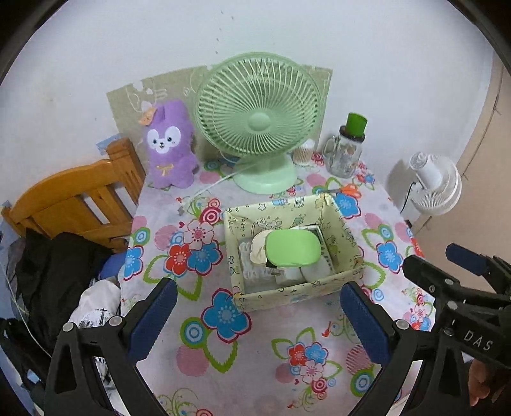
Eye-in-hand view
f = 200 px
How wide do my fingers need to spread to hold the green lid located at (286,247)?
~3.7 inches

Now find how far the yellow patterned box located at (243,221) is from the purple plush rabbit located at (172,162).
~9.6 inches

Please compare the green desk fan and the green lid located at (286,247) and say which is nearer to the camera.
the green desk fan

